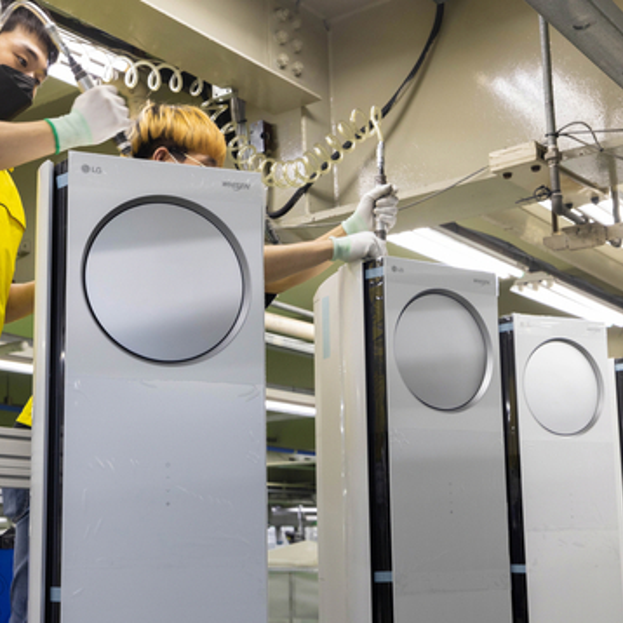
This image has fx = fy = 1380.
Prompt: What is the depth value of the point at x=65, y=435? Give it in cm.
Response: 224.6

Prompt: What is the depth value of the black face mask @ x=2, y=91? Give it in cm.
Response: 267.4

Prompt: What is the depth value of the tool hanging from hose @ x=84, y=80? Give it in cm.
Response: 273.3

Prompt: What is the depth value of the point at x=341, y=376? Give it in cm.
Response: 292.9

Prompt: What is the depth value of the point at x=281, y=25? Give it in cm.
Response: 385.8

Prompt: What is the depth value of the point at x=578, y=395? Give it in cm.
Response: 343.9

